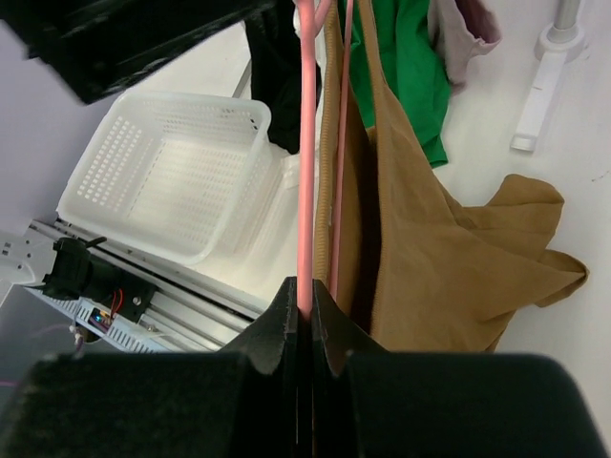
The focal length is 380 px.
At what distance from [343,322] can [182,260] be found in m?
0.451

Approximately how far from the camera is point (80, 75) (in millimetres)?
141

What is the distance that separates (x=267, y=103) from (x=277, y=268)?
28.0 cm

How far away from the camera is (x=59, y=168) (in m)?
0.830

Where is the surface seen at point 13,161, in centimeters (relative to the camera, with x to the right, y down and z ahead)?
(-60.1, -14.5, 75.1)

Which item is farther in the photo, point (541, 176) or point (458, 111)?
point (458, 111)

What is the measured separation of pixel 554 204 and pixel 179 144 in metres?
0.638

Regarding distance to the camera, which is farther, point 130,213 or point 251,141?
point 130,213

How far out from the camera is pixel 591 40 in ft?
1.718

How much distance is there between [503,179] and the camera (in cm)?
49.3

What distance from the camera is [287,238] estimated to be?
1.914 feet

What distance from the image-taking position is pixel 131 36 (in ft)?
0.465

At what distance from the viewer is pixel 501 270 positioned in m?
0.446

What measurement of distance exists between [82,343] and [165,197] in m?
0.293

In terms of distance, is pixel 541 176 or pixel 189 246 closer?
pixel 541 176

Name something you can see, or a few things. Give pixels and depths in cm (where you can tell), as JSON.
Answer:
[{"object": "pink hanger", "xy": [305, 172]}, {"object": "white basket", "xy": [161, 172], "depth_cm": 72.3}]

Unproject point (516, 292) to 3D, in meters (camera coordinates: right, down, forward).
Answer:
(0.241, 0.069, 0.433)

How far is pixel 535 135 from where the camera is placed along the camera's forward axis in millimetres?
485
